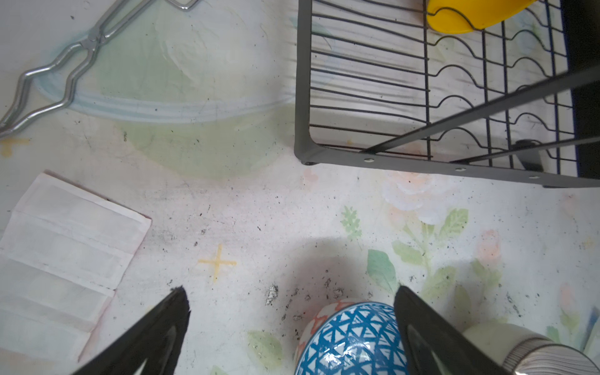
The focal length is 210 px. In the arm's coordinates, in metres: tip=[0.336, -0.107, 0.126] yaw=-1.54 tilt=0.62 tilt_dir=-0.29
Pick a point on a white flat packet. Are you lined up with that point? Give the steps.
White flat packet: pixel (64, 247)
Spot straight below the gripper: (265, 251)
Offset right in the image: about -0.159 m
Offset up in the image: about 0.011 m
Image right, in the arm's axes = (cos(yaw), sin(yaw)) = (cos(-1.54), sin(-1.54)) = (0.031, -1.000)
Image up, in the arm's axes = (-sin(yaw), cos(yaw)) = (1.000, 0.031)
Move = offset right * image right + offset up * image up = -0.159 * (0.031, -1.000) + 0.011 * (1.000, 0.031) = (0.006, 0.159) m
Target = tip + move = (0.336, -0.107) + (0.006, 0.159) = (0.342, 0.052) m
Distance to move = sqrt(0.006^2 + 0.159^2) = 0.159 m
Lined up (within 0.02 m)? 0.159 >= 0.02, so no
